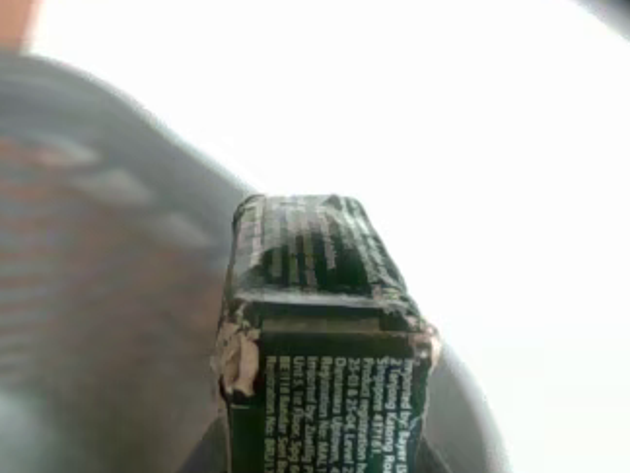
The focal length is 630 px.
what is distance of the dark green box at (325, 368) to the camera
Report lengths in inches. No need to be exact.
3 in
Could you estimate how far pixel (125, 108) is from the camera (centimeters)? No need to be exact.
29 cm
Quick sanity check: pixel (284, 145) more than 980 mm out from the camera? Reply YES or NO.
NO
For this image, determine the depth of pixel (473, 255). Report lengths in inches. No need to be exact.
21 in
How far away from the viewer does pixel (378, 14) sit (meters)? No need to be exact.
0.45 m
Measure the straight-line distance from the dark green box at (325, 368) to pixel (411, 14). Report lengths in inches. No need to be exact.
16 in
